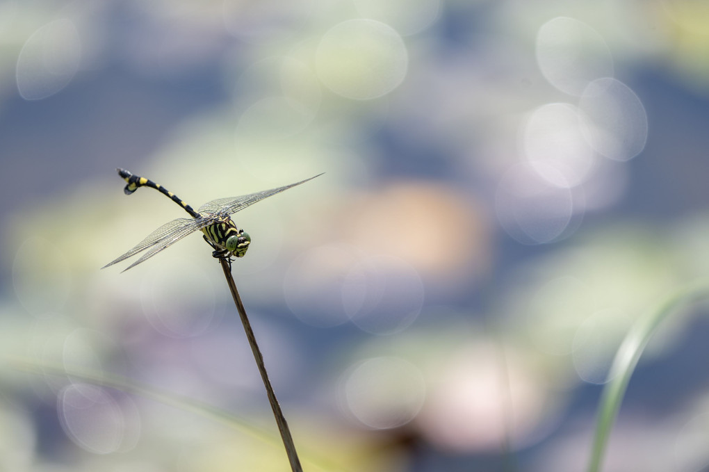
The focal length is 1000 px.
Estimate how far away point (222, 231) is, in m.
0.319
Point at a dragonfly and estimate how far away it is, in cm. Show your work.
Location: (199, 221)
Opposite edges: (101, 267), (320, 174)
Span in pixels = √((320 − 101)² + (267 − 174)²) = 238 px
Real span ≈ 7.6 cm
Distance = focal length × real span ÷ span in pixels = 1000 × 7.6 ÷ 238 = 31.9 cm
